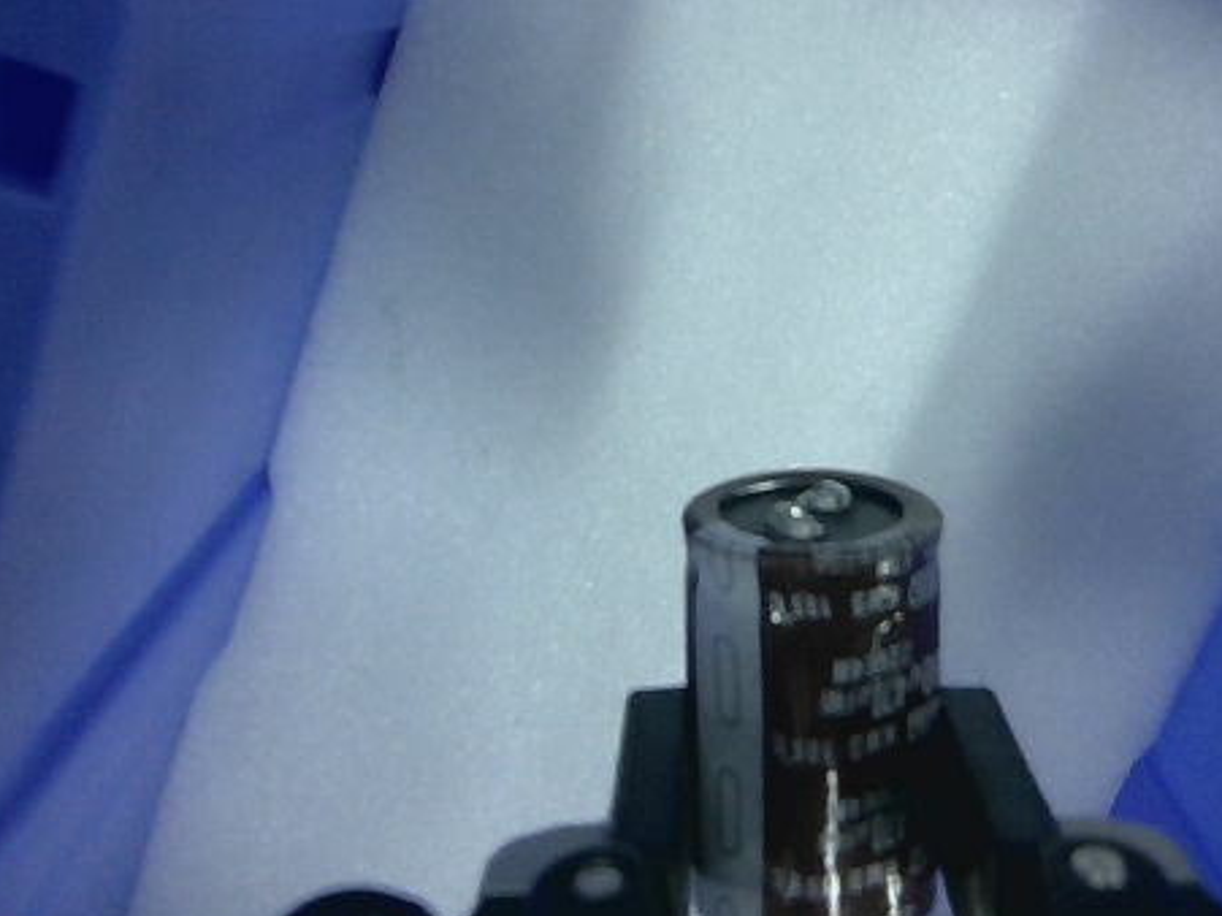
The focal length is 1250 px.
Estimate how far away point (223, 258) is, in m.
0.18
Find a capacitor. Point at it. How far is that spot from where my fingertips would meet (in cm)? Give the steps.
Where the fingertips would meet: pixel (810, 763), depth ~ 16.0 cm
Capacitor: pixel (808, 565), depth ~ 13.1 cm
Forward = object depth - fingertip depth = 13.1 - 16.0 = -2.9 cm
Right of the fingertips ~ -0.2 cm
Down from the fingertips ~ -3.2 cm
Straight-line distance = sqrt(forward**2 + right**2 + down**2) = sqrt((-2.9)**2 + (-0.2)**2 + (-3.2)**2) = 4.3 cm
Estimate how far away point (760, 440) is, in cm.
25.5
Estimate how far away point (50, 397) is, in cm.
13.9
